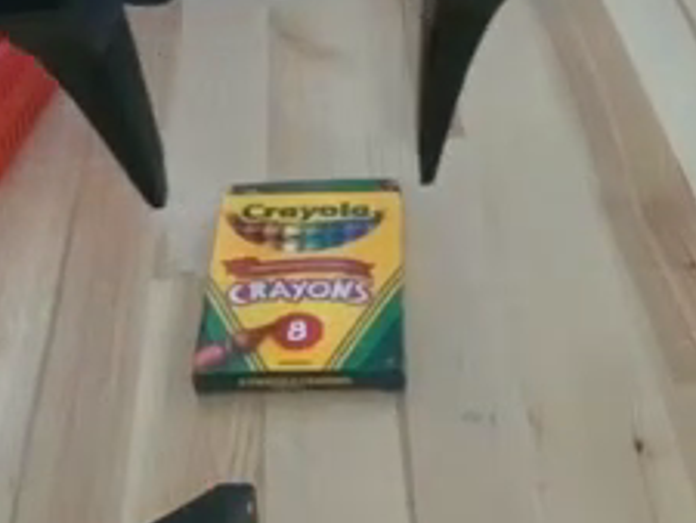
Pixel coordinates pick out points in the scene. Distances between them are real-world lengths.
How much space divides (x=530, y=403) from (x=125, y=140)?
153 millimetres

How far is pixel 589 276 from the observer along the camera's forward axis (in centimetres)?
37.8

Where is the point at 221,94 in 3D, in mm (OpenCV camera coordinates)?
(-58, -77, 486)

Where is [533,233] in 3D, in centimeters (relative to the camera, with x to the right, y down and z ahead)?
(7.5, -1.1, 39.9)

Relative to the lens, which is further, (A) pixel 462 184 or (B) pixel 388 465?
(A) pixel 462 184

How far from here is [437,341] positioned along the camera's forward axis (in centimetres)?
35.7

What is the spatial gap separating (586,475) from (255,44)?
0.986 ft

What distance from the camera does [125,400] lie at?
1.131 feet

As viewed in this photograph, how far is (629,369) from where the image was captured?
341 mm

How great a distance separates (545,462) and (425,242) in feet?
0.378

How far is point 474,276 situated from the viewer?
38.1 cm

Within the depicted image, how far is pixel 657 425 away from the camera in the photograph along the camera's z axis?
32.2 centimetres

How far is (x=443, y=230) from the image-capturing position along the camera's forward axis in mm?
403

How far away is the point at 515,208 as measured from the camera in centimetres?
41.1

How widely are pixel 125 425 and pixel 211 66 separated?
226 mm

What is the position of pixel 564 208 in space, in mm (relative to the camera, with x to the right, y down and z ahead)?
(90, -21, 410)

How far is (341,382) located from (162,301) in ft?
0.269

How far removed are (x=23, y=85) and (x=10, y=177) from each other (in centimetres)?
4.0

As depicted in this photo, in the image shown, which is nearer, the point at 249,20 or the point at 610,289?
the point at 610,289

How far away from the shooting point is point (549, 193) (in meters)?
0.417

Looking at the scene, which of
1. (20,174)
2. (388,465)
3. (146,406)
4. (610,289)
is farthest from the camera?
(20,174)

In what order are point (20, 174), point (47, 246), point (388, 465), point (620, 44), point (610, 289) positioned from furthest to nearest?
point (620, 44) → point (20, 174) → point (47, 246) → point (610, 289) → point (388, 465)
